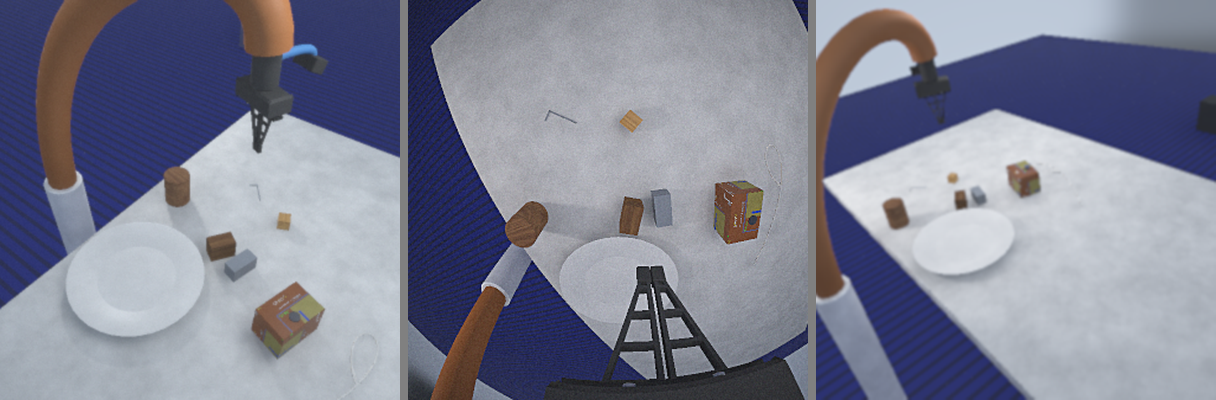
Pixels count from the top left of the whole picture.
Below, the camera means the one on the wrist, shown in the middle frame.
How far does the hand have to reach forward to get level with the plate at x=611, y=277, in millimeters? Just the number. 242
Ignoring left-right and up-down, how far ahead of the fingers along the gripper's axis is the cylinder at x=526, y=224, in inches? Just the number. 6.6
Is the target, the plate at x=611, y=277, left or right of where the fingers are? left
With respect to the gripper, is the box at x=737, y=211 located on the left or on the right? right
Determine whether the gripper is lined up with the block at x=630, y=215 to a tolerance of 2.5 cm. no
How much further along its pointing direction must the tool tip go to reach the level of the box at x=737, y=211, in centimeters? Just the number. 18.2
